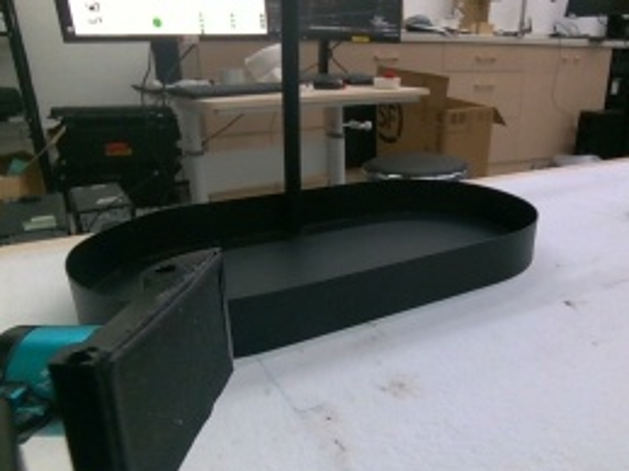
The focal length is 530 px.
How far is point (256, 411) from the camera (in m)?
0.21
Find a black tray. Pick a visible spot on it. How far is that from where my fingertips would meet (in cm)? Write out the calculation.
Where the fingertips would meet: pixel (436, 287), depth ≈ 11.4 cm
Black tray: pixel (404, 243), depth ≈ 38.4 cm
Ahead = object depth - fingertip depth = 38.4 - 11.4 = 27.0 cm
Right of the fingertips ≈ 0.0 cm
Down from the fingertips ≈ -1.4 cm
Total distance = √(ahead² + right² + down²) = √(27.0² + 0.0² + (-1.4)²) = 27.0 cm
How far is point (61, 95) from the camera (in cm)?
256.3
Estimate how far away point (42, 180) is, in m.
2.18
